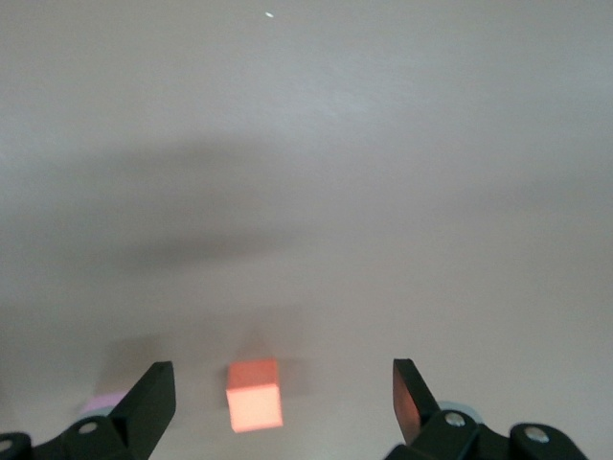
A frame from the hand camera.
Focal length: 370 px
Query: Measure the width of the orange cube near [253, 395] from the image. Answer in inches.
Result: Roughly 2.6 in.
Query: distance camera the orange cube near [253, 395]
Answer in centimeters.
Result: Roughly 45.3 cm.
